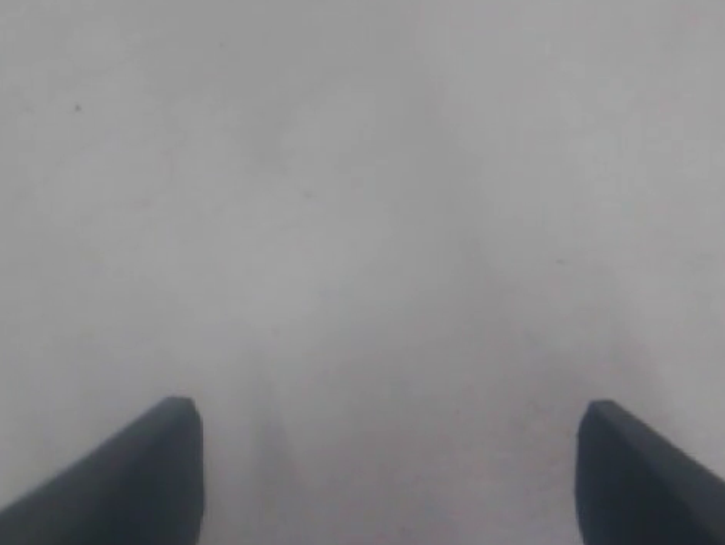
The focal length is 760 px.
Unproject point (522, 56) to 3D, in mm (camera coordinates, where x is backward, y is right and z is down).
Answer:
(-184, 39, -53)

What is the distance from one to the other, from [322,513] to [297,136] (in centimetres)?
8.8

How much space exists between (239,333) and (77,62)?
78 mm

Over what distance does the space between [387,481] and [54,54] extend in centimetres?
13.0

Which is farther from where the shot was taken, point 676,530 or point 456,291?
point 456,291

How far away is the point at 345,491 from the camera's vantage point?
0.17 meters

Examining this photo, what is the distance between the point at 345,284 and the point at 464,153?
0.139ft

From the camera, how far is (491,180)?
0.589 ft

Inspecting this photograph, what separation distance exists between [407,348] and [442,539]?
43 mm

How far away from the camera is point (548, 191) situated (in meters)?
0.18

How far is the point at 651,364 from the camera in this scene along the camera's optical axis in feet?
0.56

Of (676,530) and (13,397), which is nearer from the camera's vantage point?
(676,530)

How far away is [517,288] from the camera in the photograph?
0.18 metres

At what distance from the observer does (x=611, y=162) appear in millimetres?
179

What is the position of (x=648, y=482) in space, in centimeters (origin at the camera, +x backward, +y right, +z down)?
(-9.1, 3.5, 2.6)

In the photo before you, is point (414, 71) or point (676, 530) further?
point (414, 71)

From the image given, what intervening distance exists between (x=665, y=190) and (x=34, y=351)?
0.15m

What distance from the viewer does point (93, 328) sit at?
0.18m

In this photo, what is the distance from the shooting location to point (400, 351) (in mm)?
175

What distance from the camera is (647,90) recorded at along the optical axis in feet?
0.60

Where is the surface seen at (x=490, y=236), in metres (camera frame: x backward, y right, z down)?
(-0.178, 0.030, -0.009)
